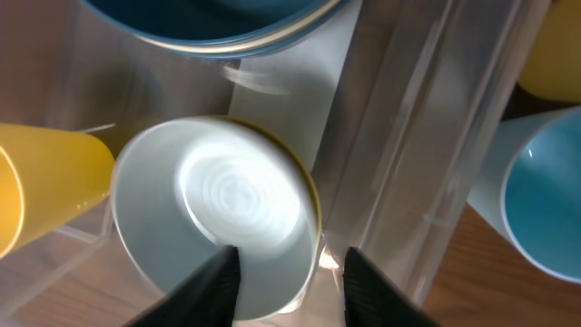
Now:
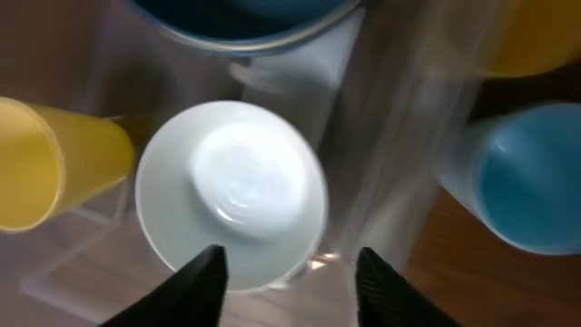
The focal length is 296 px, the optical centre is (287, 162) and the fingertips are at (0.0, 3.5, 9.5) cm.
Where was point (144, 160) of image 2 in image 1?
[117, 177]
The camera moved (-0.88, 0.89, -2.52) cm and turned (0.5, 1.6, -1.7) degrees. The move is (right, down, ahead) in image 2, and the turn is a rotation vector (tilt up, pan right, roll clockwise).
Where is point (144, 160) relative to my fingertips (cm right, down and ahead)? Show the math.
Same point in image 1: (117, 177)
Lens distortion: small
With the camera's turn undone = (117, 177) rotated by (-0.5, -1.6, 1.7) degrees = (105, 175)
Disparity in x = 105 - 144 = -39 px
Pixels from centre = 105 - 287 = -182 px
Depth = (focal length * move right - pixels from centre * move ahead) / disparity = (296 * (-0.88) - (-182) * (-2.52)) / (-39) = (-260.48 - 458.64) / (-39) = -719.12 / (-39) = 18.4 cm
Right of the camera = (x - centre x) * depth / focal length = (144 - 287) * 18.4 / 296 = -8.9 cm
Down from the camera = (y - centre y) * depth / focal length = (160 - 162) * 18.4 / 296 = -0.1 cm
From the fingertips = (right, down, depth) - fingertips = (-8.9, -0.1, 18.4) - (0.0, 3.5, 9.5) = (-8.9, -3.6, 8.9) cm
Between the fingers? no
